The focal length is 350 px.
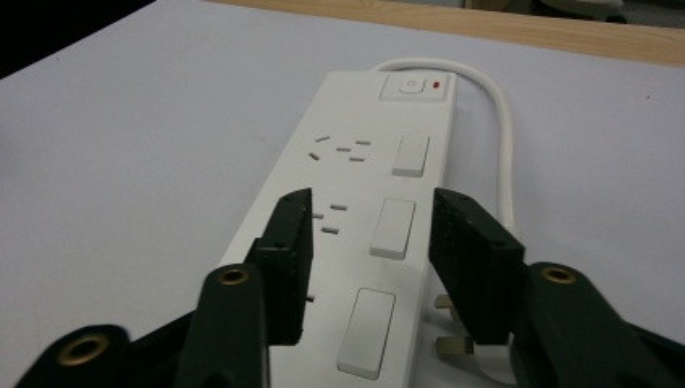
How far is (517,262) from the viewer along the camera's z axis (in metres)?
0.069

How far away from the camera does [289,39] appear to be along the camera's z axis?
0.342 metres

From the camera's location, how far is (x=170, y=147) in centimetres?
25.5

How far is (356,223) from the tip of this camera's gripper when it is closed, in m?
0.040

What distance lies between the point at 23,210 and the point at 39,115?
0.140 meters

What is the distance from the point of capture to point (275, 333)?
7.4 cm

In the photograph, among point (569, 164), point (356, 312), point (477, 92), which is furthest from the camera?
point (477, 92)

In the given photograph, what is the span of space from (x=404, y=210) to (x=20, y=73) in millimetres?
494

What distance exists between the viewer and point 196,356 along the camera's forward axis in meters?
0.050

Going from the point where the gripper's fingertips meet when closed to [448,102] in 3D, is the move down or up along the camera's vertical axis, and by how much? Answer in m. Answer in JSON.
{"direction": "up", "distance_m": 0.057}

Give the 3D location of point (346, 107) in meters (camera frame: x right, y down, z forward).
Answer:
(0.003, -0.051, 0.208)

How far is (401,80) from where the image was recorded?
8.38 inches

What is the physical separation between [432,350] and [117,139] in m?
0.274

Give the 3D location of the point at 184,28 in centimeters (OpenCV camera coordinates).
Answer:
(-18.5, -19.5, 41.1)

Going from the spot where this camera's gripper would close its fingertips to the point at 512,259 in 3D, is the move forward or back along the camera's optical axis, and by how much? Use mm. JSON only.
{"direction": "back", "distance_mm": 44}

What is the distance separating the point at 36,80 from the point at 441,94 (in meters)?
0.440

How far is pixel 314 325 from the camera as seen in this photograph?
125 millimetres

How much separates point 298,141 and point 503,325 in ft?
0.484

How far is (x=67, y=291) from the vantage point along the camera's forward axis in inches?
7.23

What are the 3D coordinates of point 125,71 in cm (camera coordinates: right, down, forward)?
(-22.2, -12.5, 35.8)

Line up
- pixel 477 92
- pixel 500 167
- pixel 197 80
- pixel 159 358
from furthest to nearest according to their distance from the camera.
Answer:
pixel 197 80
pixel 477 92
pixel 500 167
pixel 159 358

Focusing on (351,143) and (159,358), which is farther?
(351,143)

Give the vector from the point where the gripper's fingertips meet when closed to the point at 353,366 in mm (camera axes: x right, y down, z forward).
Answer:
(-5, 50, 2)

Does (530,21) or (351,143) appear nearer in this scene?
(351,143)

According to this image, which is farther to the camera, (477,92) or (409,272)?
(477,92)

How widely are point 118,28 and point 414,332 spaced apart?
0.524m

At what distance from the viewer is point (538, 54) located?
0.254 metres
